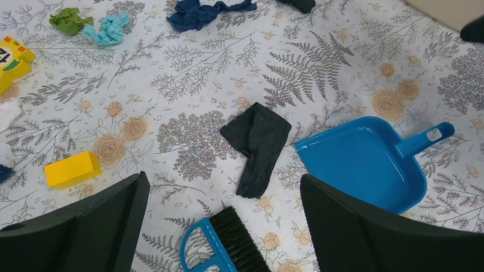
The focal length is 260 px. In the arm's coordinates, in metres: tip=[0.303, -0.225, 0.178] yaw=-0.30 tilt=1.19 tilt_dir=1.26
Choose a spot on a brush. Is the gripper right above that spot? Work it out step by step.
Brush: pixel (235, 252)
Going straight down, the gripper lands at: (218, 204)
Offset right in the image ≈ 0.019 m
Offset up in the image ≈ -0.051 m
Image right, in the arm's axes = (cos(yaw), sin(yaw)) = (cos(-0.30), sin(-0.30)) = (0.955, -0.296)
Image up, in the arm's axes = (-sin(yaw), cos(yaw)) = (0.296, 0.955)
Move = offset right · image right + offset up · image up = 0.019 · (0.955, -0.296) + (-0.051) · (0.296, 0.955) = (0.003, -0.054) m
Target = tip + move = (0.303, -0.225) + (0.003, -0.054) = (0.306, -0.279) m
Length of the move = √(0.003² + (-0.054)²) = 0.054 m
Lined up (within 0.02 m)? 0.054 ≥ 0.02, so no
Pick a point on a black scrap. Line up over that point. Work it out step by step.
Black scrap: pixel (259, 144)
Going straight down, the gripper lands at: (218, 204)
Offset right in the image ≈ 0.046 m
Offset up in the image ≈ 0.069 m
Image right, in the arm's axes = (cos(yaw), sin(yaw)) = (cos(-0.30), sin(-0.30)) = (0.955, -0.296)
Image up, in the arm's axes = (-sin(yaw), cos(yaw)) = (0.296, 0.955)
Move = offset right · image right + offset up · image up = 0.046 · (0.955, -0.296) + 0.069 · (0.296, 0.955) = (0.064, 0.052) m
Target = tip + move = (0.303, -0.225) + (0.064, 0.052) = (0.367, -0.173) m
Length of the move = √(0.064² + 0.052²) = 0.082 m
Lined up already (within 0.02 m)? 0.082 ≥ 0.02, so no
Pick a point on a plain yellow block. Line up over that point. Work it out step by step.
Plain yellow block: pixel (72, 169)
Going straight down, the gripper lands at: (218, 204)
Offset right in the image ≈ -0.162 m
Offset up in the image ≈ 0.035 m
Image right, in the arm's axes = (cos(yaw), sin(yaw)) = (cos(-0.30), sin(-0.30)) = (0.955, -0.296)
Image up, in the arm's axes = (-sin(yaw), cos(yaw)) = (0.296, 0.955)
Move = offset right · image right + offset up · image up = -0.162 · (0.955, -0.296) + 0.035 · (0.296, 0.955) = (-0.144, 0.081) m
Target = tip + move = (0.303, -0.225) + (-0.144, 0.081) = (0.159, -0.144) m
Length of the move = √((-0.144)² + 0.081²) = 0.165 m
Lined up already (within 0.02 m)? 0.165 ≥ 0.02, so no
